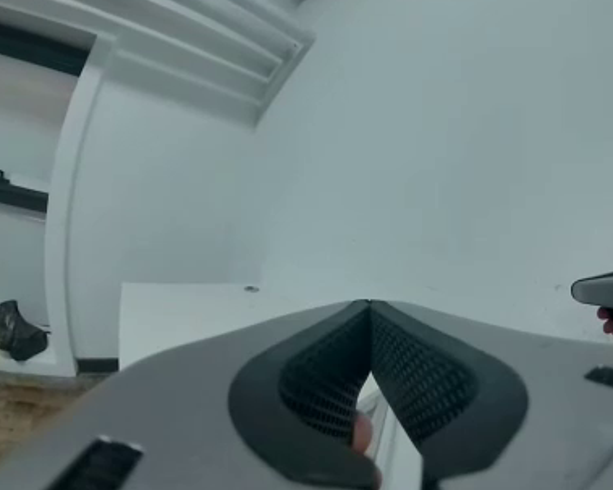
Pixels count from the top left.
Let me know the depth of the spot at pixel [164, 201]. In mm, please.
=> Roughly 1355 mm.
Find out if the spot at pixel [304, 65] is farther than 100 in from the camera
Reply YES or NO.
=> NO.
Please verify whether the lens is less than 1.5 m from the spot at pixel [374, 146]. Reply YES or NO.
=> YES.
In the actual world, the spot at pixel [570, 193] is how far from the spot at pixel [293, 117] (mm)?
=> Roughly 1157 mm.
